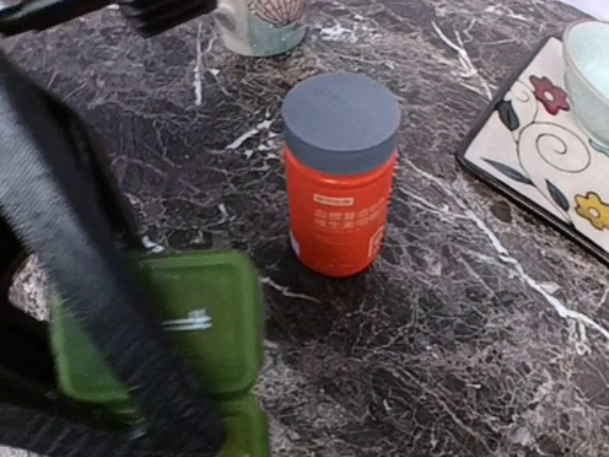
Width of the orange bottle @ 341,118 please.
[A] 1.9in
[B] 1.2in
[A] 1.9in

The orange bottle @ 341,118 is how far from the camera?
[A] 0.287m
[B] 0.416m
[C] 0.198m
[C] 0.198m

